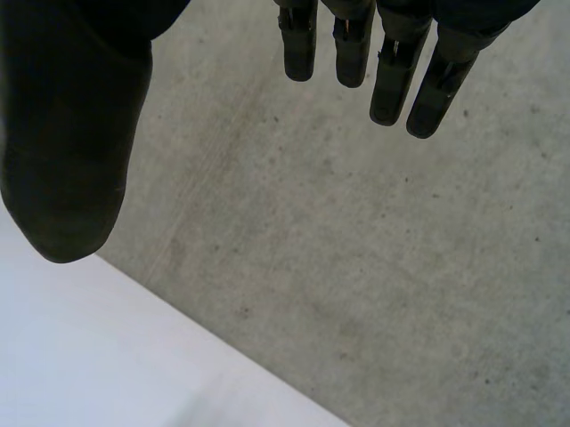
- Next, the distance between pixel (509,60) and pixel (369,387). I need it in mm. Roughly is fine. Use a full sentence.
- The real-world distance between pixel (509,60) and pixel (369,387) is approximately 628 mm.
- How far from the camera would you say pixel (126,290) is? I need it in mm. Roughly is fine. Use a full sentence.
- Relative to the camera, pixel (126,290) sits at a depth of 678 mm.
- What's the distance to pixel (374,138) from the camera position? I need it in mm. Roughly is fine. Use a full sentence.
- Pixel (374,138) lies at roughly 633 mm from the camera.
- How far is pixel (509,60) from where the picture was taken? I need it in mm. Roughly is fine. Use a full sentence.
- Pixel (509,60) appears at a camera distance of 590 mm.
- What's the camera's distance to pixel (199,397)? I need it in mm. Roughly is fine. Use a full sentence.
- Measured from the camera, pixel (199,397) is 552 mm away.
